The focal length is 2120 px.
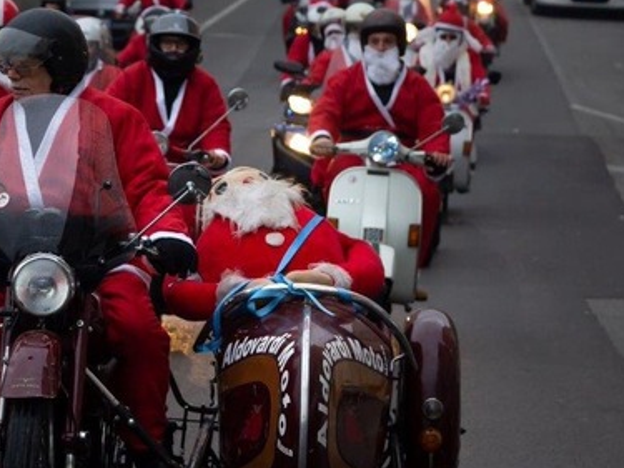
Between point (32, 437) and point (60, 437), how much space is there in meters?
0.28

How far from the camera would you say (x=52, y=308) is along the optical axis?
19.2ft

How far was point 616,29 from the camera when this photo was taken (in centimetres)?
3853

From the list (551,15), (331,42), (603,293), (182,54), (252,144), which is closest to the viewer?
(182,54)

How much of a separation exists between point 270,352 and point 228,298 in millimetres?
365

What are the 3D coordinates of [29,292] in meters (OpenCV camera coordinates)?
(-0.79, 0.16, 5.88)

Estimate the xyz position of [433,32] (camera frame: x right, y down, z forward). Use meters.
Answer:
(1.08, -1.80, 19.01)

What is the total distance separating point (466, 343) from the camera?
1167 cm

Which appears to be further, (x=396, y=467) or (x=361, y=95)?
(x=361, y=95)

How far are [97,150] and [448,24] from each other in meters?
12.8

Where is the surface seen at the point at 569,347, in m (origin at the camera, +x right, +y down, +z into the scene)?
(1.41, 0.62, 11.73)

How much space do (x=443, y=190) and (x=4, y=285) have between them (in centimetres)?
1077

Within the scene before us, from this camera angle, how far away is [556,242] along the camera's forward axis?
55.2 ft

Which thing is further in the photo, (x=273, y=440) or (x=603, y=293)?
(x=603, y=293)

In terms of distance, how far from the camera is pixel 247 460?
6278 mm

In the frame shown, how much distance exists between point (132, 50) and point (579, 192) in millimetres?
5702

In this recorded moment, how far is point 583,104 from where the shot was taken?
28542 mm

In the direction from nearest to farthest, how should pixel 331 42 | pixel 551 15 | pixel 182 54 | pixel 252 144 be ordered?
pixel 182 54 → pixel 331 42 → pixel 252 144 → pixel 551 15

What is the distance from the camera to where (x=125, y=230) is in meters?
6.39

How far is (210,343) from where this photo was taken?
22.3 ft

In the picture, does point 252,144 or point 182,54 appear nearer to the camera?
point 182,54

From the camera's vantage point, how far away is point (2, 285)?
20.7ft

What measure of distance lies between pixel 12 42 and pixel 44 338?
1142 millimetres
